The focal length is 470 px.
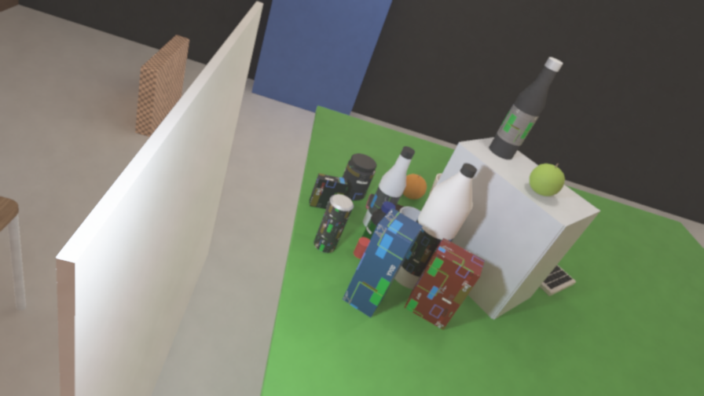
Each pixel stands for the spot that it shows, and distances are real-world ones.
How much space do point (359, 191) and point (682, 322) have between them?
98.5 cm

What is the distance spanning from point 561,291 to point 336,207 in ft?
2.238

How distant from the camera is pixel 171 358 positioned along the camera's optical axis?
5.429 feet

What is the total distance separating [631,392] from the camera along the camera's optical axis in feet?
3.407

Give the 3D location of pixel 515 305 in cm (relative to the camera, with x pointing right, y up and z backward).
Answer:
(38.8, -25.5, -112.7)

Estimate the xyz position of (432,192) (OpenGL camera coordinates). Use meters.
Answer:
(0.165, 0.010, -0.971)

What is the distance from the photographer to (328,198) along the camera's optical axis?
3.858 feet

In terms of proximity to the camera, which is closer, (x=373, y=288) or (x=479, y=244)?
(x=373, y=288)

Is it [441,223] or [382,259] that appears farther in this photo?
[441,223]

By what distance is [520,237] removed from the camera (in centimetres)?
99.2

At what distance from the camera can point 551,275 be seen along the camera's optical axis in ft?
4.165

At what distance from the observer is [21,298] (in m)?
1.584

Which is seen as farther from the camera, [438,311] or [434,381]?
[438,311]

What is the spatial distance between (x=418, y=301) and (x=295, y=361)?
0.980 feet

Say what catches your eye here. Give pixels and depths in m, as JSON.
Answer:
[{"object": "jar", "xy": [359, 176], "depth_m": 1.216}, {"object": "bottle", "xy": [524, 113], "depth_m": 1.019}, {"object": "box", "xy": [382, 261], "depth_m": 0.886}]

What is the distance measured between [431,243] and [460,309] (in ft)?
0.626

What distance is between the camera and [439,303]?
97.1 centimetres

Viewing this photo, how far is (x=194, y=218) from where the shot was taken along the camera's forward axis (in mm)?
1344
